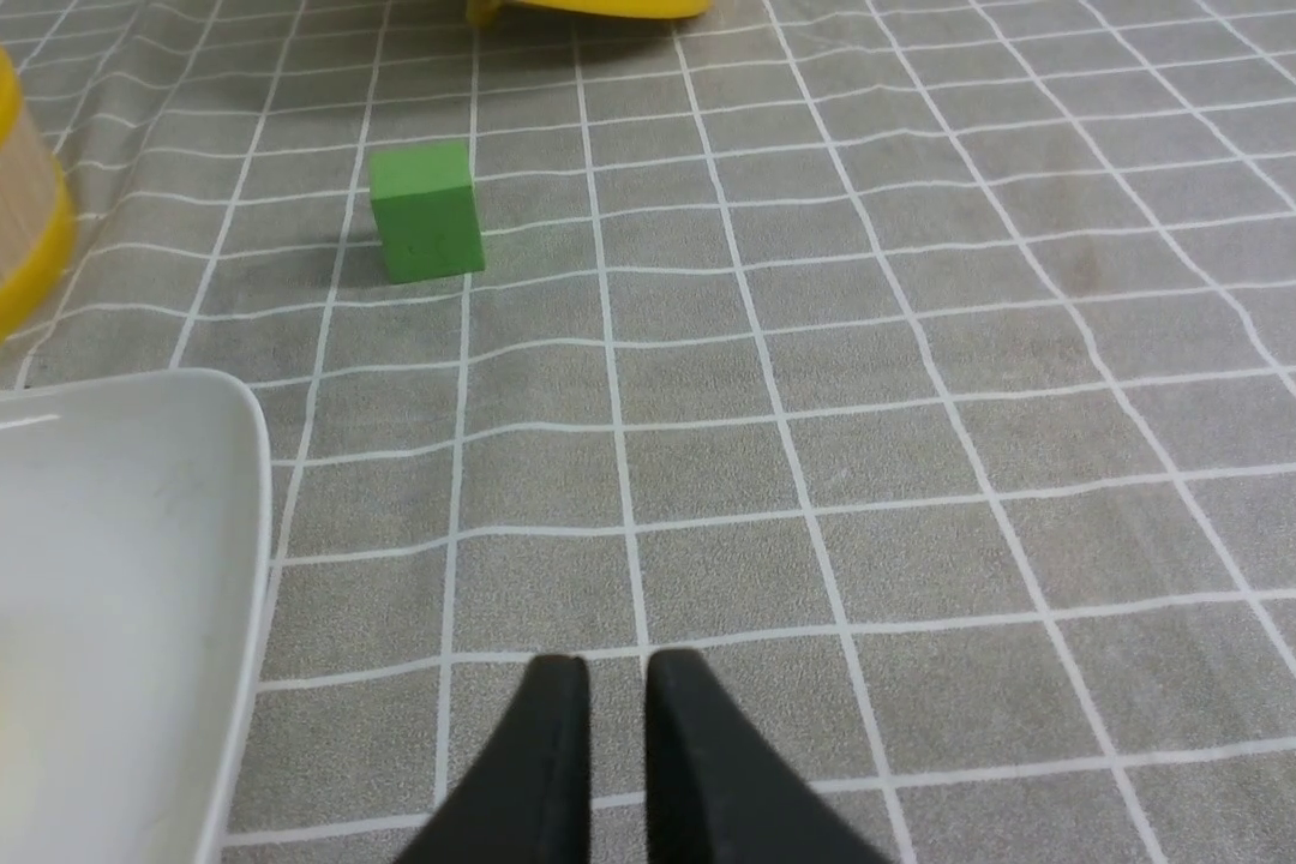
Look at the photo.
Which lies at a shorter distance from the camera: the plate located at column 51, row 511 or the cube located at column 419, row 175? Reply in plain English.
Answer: Between the plate located at column 51, row 511 and the cube located at column 419, row 175, the one that comes first in depth is the plate.
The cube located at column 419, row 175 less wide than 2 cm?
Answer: no
